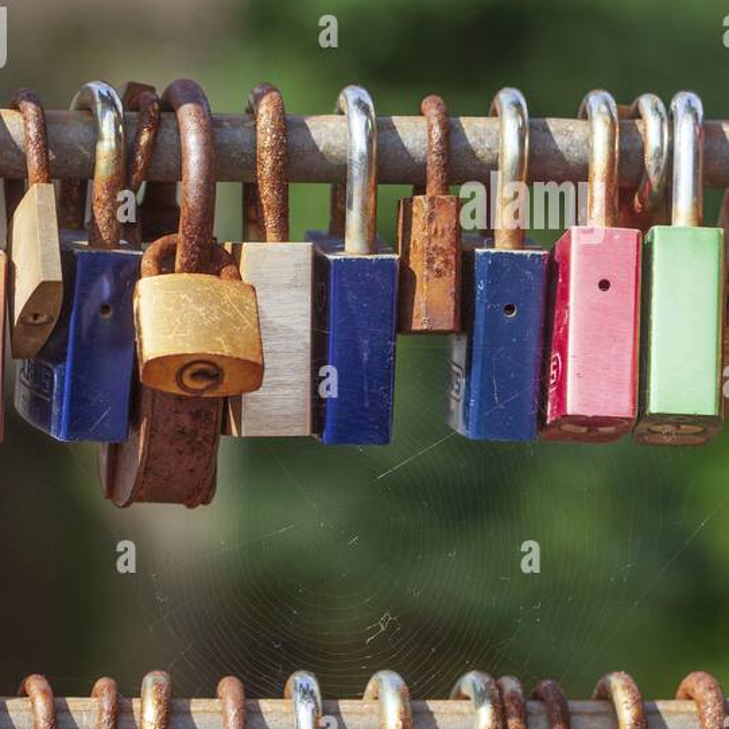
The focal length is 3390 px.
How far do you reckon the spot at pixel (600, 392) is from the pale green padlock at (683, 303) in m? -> 0.025
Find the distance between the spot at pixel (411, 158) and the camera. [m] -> 0.689
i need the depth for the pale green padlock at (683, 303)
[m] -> 0.679
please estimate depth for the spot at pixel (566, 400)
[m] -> 0.675
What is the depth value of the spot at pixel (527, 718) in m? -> 0.701
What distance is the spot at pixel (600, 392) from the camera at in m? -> 0.674
